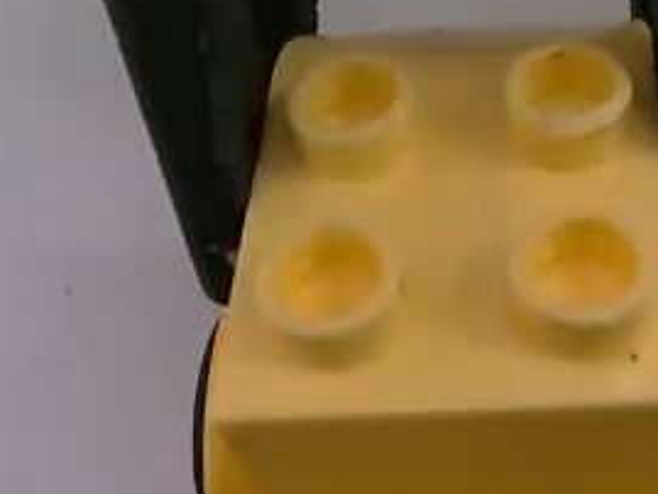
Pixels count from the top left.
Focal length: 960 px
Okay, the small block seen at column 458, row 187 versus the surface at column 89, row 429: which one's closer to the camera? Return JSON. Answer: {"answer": "small block seen at column 458, row 187"}
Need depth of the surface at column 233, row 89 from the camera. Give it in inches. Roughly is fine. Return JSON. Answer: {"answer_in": 3}
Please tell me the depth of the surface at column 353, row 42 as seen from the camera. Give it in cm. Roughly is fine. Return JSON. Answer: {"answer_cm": 8}
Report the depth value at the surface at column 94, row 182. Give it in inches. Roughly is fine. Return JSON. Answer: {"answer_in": 6}
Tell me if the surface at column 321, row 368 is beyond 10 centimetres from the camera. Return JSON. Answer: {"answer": false}
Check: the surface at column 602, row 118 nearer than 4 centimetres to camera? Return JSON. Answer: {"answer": false}
